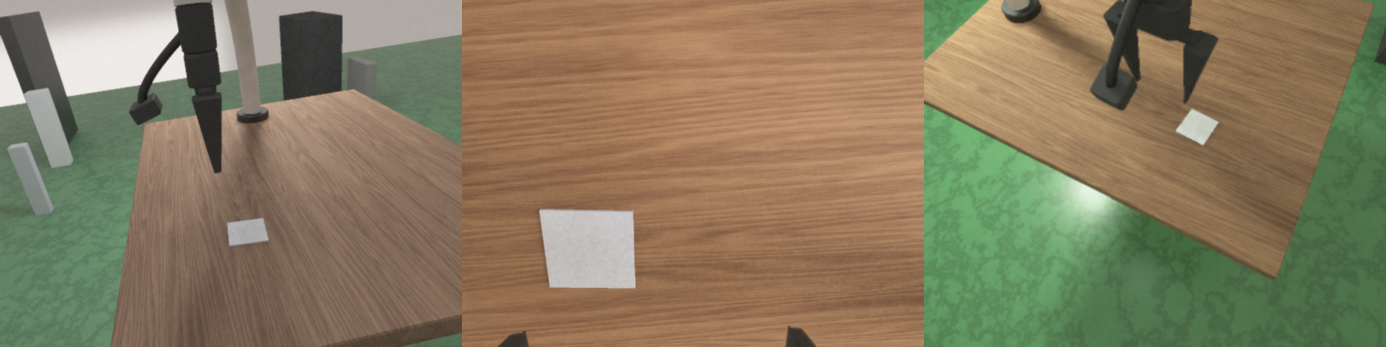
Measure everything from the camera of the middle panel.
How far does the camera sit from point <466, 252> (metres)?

about 0.207 m

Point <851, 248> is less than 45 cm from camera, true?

yes

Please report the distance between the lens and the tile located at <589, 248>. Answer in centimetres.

about 20.6 cm

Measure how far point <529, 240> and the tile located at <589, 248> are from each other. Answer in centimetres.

about 4.0 cm

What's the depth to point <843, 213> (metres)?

about 0.205 m

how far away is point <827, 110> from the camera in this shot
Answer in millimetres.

about 183 mm

